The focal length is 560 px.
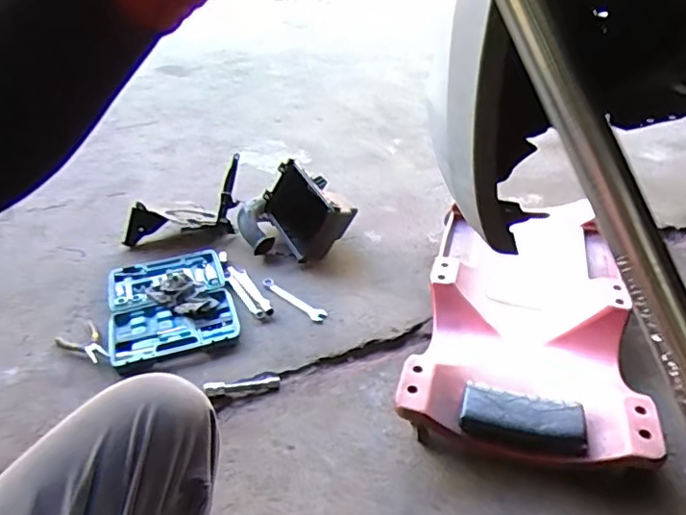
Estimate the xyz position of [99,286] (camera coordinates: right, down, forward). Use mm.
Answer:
(-621, 75, 1420)

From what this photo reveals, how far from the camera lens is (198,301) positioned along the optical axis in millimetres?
1312

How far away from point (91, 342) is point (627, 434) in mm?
1059

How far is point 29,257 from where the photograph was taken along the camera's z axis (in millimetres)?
1601

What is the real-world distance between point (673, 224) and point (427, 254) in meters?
0.72

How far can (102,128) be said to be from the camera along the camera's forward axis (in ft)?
7.95

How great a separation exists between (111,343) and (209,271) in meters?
0.35

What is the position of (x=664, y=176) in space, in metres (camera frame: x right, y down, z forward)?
(1.023, -0.258, 1.774)

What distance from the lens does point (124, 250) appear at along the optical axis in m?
1.60

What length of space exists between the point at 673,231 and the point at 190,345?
1354 millimetres

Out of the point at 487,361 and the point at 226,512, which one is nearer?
the point at 226,512

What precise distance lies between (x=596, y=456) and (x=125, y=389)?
28.04 inches

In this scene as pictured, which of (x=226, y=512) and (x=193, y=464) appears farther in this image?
(x=226, y=512)

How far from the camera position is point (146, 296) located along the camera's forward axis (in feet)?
4.44

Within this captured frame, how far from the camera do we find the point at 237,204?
1624 mm

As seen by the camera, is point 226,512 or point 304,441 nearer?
point 226,512

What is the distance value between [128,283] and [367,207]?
30.17 inches

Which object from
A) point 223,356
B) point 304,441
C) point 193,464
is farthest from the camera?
point 223,356

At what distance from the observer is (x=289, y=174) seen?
1.53 m

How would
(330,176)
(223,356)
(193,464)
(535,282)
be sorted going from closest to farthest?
(193,464) → (223,356) → (535,282) → (330,176)

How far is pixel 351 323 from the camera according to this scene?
4.218 feet

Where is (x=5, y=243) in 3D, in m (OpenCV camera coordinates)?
(-0.995, -0.041, 1.643)

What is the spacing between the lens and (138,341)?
1226mm
